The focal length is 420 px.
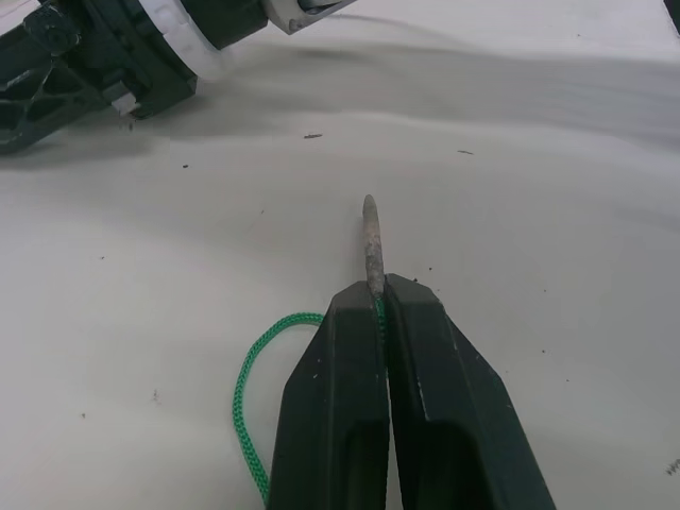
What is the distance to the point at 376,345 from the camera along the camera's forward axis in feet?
0.225

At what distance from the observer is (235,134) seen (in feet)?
0.557

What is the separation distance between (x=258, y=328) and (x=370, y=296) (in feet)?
0.124

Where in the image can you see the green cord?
(240, 387)

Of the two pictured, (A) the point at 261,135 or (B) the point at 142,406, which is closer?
(B) the point at 142,406

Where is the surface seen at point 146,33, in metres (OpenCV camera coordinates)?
(-0.066, -0.076, 0.142)

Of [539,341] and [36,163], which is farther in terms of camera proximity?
[36,163]

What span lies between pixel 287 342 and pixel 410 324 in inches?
1.68

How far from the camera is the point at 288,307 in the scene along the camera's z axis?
111 millimetres

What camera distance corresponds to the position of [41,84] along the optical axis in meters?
0.142

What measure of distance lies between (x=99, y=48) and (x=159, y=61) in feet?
0.063

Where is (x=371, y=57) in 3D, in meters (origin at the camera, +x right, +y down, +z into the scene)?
(0.016, -0.098, 0.208)

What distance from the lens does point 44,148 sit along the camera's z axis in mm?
172

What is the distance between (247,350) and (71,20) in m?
0.119

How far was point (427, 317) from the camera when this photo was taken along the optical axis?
7.4 cm

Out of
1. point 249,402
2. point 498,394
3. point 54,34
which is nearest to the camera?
point 498,394

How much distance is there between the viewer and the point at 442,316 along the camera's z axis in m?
0.074

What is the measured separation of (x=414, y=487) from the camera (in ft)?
0.208
